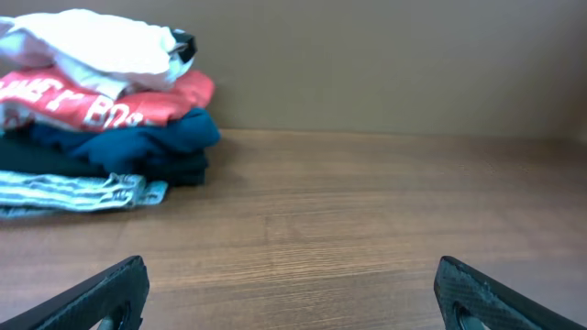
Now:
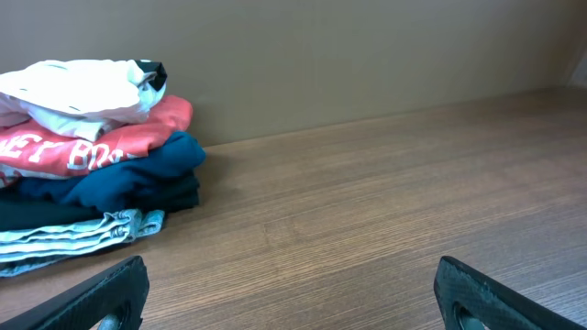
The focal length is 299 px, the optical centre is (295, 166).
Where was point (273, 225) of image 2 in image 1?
[274, 220]
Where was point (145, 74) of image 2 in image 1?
[176, 44]
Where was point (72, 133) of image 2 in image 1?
[95, 88]
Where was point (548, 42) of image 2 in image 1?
[568, 96]
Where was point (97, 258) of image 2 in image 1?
[94, 218]
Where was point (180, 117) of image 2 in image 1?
[201, 94]
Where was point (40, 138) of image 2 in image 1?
[62, 86]
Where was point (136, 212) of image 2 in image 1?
[141, 179]
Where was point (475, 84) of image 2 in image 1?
[490, 122]
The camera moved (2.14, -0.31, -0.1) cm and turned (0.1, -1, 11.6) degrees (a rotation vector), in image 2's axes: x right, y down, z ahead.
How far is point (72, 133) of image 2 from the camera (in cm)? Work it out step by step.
Match in image 1: (95, 88)
Lens distortion: small
Corrected for the turn = (95, 88) rotated by (-0.1, 1, -11.6) degrees = (91, 130)
Shift in x = 91 − 72 = 19 px
Pixels from centre = 91 − 295 = -204 px
Depth = (focal length × move right − pixels from centre × move ahead) ÷ shift = (299 × 2.14 − (-204) × (-0.1)) ÷ 19 = (639.86 − 20.4) ÷ 19 = 619.46 ÷ 19 = 32.6 cm
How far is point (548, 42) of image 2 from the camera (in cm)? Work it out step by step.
Match in image 1: (568, 96)
Lens distortion: small
Corrected for the turn = (568, 96) rotated by (-0.1, 1, -11.6) degrees = (557, 41)
Shift in x = 557 − 548 = 9 px, too small to triangulate
Depth by eye ≈ 73.3 cm
